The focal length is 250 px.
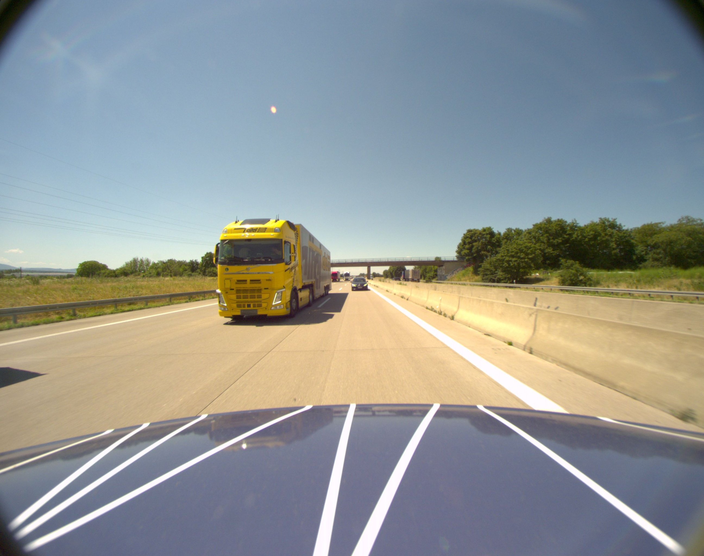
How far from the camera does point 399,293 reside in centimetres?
1880

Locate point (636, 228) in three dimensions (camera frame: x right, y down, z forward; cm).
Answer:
(5891, -1093, 5146)

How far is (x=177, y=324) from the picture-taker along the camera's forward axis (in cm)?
963

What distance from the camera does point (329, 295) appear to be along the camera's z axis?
22.1 meters

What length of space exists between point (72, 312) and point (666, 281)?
48.7m

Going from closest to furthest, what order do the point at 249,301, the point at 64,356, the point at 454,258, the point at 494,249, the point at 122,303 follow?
the point at 64,356
the point at 249,301
the point at 122,303
the point at 494,249
the point at 454,258

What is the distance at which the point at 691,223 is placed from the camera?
48889 millimetres

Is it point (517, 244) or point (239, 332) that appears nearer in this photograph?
point (239, 332)

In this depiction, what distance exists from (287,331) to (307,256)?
547 centimetres

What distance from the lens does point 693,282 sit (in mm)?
22915

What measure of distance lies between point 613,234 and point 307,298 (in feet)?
235

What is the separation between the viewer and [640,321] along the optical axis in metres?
4.87

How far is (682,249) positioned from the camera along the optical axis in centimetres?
4788

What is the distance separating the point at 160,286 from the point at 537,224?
7358cm

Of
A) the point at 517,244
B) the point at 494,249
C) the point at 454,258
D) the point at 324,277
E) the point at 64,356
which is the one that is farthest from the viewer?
the point at 454,258

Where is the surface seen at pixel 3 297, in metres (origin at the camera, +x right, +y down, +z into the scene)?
(-7.08, 0.34, 5.00)

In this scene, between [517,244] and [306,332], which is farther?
[517,244]

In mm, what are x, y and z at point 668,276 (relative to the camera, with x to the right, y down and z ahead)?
(33692, -477, 26480)

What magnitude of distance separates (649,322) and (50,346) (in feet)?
46.9

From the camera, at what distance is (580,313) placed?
6188 millimetres

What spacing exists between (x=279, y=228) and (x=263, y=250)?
80.6 inches

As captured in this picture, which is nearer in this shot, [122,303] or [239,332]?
[239,332]

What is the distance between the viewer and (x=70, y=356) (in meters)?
5.74
